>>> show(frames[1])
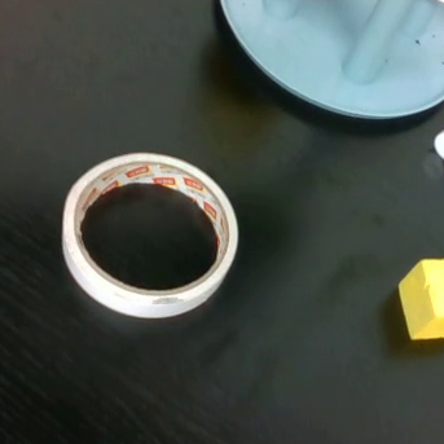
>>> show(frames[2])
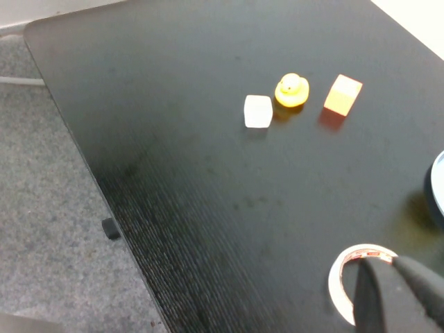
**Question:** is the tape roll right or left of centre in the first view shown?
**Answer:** left

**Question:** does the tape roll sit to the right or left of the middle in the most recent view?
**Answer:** right

